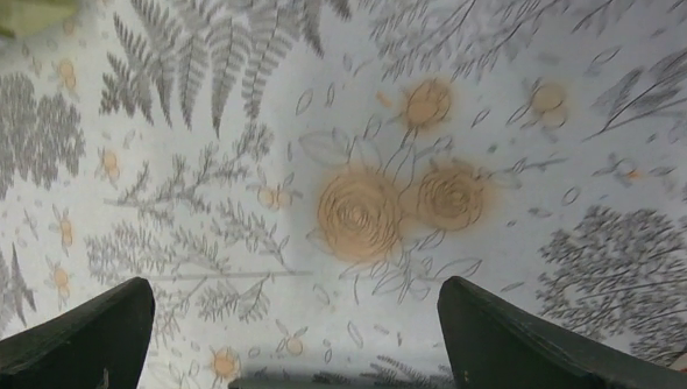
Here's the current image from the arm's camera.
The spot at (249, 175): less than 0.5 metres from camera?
yes
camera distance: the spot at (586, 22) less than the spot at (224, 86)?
yes
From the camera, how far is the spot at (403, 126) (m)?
0.216 metres
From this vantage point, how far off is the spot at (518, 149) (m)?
0.201 metres
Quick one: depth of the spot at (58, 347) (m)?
0.086 metres
